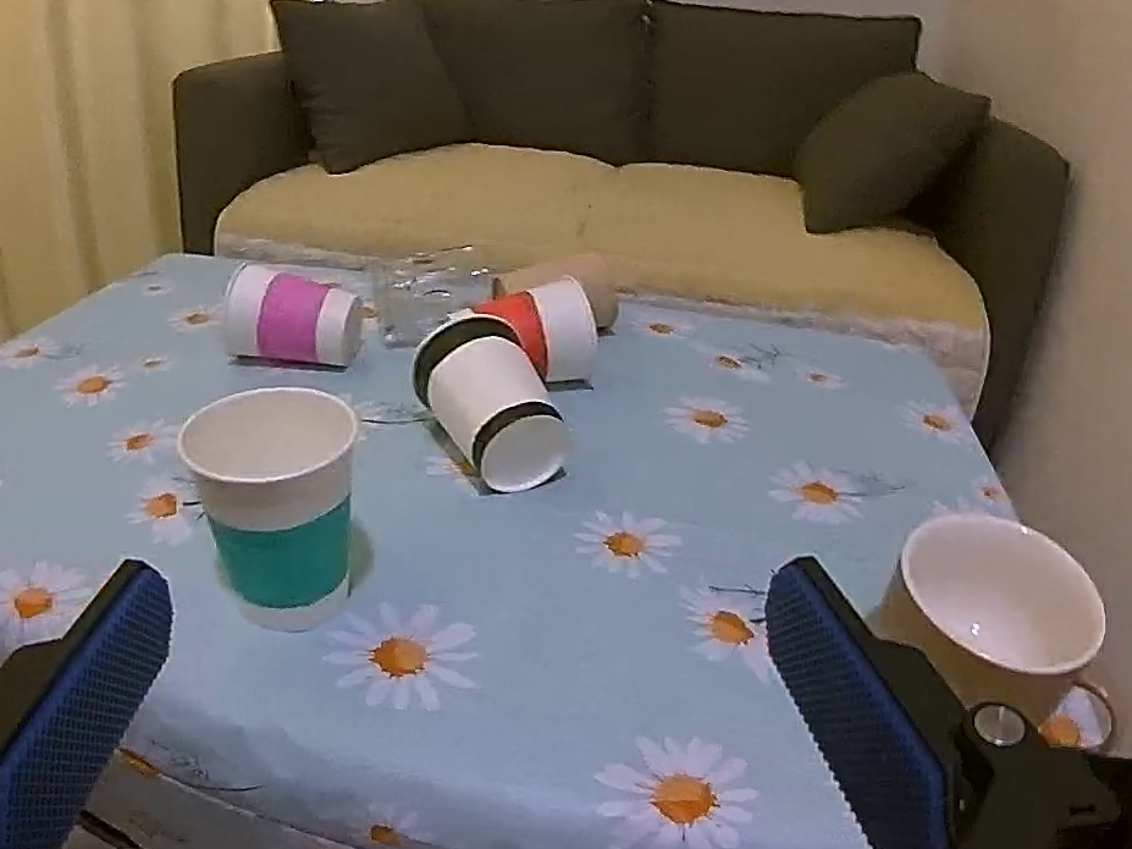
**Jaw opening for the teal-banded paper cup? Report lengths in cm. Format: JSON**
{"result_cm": 6.0}

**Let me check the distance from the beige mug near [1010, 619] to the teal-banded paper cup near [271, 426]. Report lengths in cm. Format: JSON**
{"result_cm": 32.8}

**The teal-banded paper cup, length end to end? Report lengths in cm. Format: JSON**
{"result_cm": 10.5}

